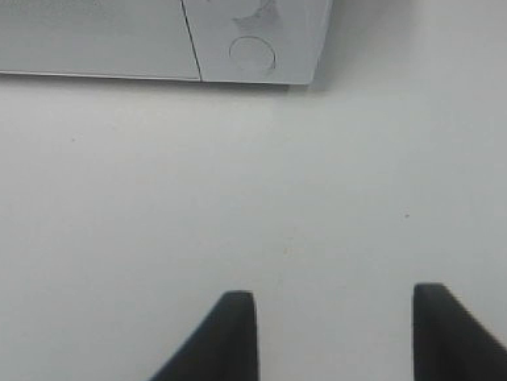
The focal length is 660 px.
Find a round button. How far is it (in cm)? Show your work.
Location: (253, 56)
Endpoints: (237, 39), (269, 72)
Apparent size = √((269 - 237)² + (72 - 39)²) = 46 px
True size ≈ 3.6 cm
Distance = focal length × true size / apparent size = 660 × 3.6 / 46 = 51.7 cm
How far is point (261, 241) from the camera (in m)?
0.44
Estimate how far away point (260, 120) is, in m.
0.52
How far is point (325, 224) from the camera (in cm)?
44.7
